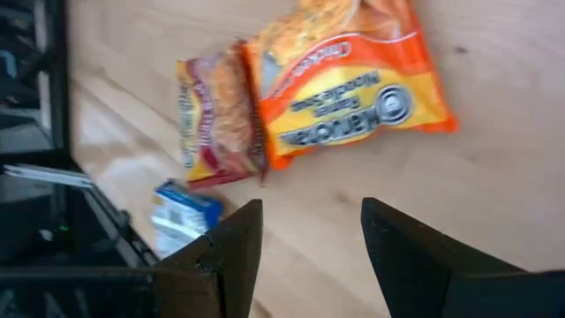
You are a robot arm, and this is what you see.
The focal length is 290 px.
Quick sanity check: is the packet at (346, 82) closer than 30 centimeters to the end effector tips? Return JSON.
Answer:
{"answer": true}
